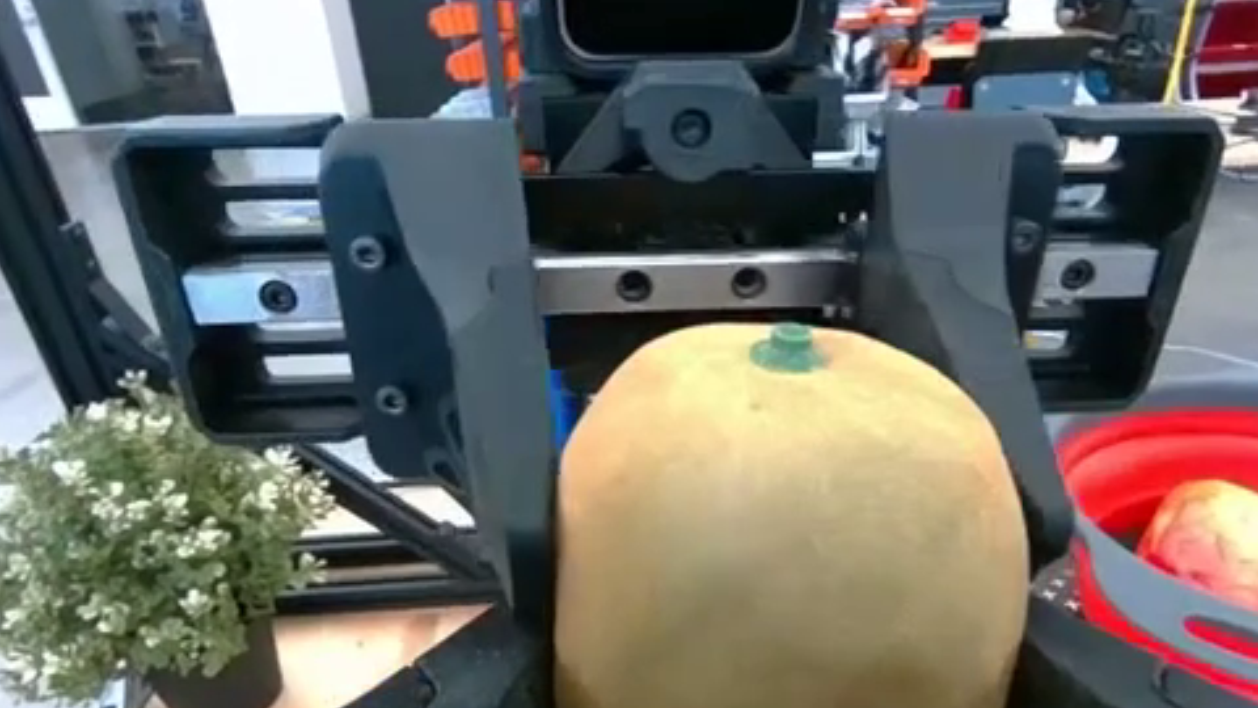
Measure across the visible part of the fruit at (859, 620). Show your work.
Physical span ~ 4.2 cm
Endpoints: (556, 620), (1023, 620)
Span in the image = 1023 - 556 = 467 px
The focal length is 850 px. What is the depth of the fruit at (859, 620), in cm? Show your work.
Distance = focal length * physical span / span in the image = 850 * 4.2 / 467 = 7.6 cm
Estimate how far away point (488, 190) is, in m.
0.122
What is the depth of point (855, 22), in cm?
203.7
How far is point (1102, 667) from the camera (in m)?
0.073
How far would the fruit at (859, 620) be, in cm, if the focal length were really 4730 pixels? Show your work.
Distance = focal length * physical span / span in the image = 4730 * 4.2 / 467 = 42.5 cm
